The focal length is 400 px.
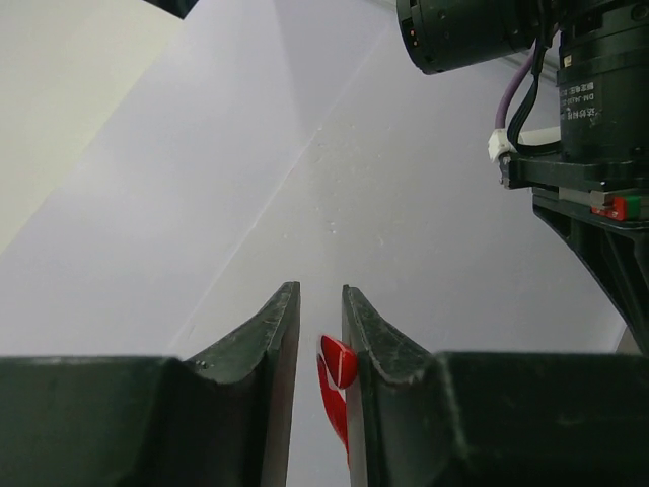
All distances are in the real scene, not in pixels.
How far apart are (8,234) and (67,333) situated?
25.5 centimetres

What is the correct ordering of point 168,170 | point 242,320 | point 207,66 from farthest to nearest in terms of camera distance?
point 207,66
point 168,170
point 242,320

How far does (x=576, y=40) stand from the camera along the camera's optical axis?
0.161m

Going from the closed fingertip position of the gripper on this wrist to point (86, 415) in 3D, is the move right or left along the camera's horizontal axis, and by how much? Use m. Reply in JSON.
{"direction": "left", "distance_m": 0.017}

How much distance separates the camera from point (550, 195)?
0.193 m

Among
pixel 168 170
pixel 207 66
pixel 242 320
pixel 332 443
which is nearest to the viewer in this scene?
pixel 332 443

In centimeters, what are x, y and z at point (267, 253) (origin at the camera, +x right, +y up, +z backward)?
(-9.6, -1.3, -66.0)

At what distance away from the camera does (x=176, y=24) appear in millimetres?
825

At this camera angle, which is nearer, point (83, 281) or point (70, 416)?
point (70, 416)

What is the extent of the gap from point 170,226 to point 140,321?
16.3cm

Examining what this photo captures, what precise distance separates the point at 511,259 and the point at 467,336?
14.5cm

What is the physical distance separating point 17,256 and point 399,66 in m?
0.754

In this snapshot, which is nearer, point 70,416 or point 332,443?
point 70,416

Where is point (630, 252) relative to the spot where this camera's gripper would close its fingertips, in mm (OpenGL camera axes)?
(133, 14, -18)

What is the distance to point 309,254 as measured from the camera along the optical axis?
657 millimetres

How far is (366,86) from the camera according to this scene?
0.727 meters

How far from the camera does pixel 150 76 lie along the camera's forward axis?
0.753m

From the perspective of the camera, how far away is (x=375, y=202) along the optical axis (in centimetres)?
67.3

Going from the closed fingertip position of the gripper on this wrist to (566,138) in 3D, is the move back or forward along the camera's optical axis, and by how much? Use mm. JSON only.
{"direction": "forward", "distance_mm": 24}

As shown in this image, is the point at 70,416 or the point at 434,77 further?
the point at 434,77

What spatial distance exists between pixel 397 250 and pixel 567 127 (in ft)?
1.589

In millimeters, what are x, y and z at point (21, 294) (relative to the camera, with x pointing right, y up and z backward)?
(-507, -83, -656)

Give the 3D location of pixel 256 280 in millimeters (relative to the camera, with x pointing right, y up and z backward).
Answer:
(-112, -58, -649)

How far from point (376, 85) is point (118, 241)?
0.534m

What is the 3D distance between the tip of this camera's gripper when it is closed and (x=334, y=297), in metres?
0.493

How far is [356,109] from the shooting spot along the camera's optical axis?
2.354 feet

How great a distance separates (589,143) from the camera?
159 mm
